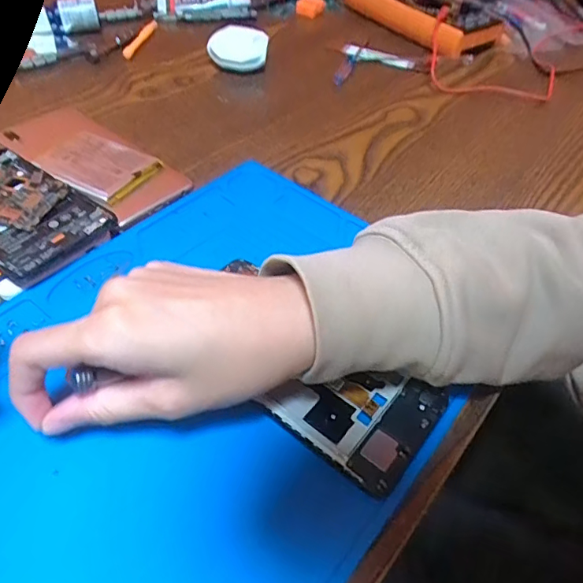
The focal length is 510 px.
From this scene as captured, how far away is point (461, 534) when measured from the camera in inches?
18.31

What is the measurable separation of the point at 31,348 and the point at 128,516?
0.277 ft

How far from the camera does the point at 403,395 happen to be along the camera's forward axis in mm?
262

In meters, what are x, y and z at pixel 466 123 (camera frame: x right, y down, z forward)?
(0.163, -0.157, 0.477)

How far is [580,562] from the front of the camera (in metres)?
0.444

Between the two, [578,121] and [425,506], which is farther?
[578,121]

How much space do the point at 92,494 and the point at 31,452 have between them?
0.037 m

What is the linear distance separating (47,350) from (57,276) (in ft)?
0.399

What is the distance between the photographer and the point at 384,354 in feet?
0.757

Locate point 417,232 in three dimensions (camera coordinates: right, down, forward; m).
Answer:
(0.063, -0.030, 0.257)

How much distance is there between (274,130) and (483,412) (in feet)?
0.956

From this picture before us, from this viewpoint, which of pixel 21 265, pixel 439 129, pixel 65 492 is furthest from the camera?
pixel 439 129

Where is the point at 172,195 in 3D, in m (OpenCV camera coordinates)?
(-0.085, -0.069, 0.365)

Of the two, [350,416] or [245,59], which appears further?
[245,59]

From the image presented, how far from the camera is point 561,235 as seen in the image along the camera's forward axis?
10.70 inches

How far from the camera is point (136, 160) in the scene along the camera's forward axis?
376 mm

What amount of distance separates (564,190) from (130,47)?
431 millimetres

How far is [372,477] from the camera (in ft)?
0.764

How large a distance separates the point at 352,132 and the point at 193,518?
0.345 meters

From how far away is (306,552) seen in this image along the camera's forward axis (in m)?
0.218

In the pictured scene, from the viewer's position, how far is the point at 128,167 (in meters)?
0.370

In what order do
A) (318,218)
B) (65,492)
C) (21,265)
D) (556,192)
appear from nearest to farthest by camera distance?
1. (65,492)
2. (21,265)
3. (318,218)
4. (556,192)
